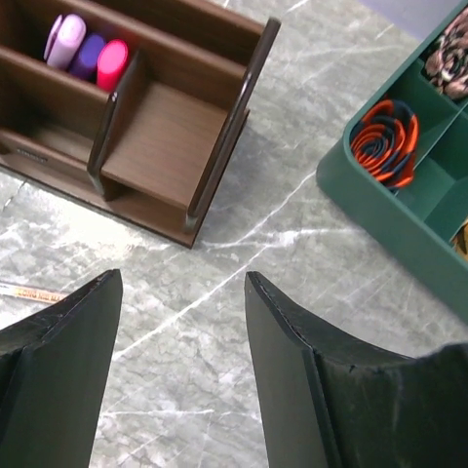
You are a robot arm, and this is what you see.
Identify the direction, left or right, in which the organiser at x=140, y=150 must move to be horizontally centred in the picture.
right
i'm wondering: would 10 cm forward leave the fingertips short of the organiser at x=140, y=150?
yep
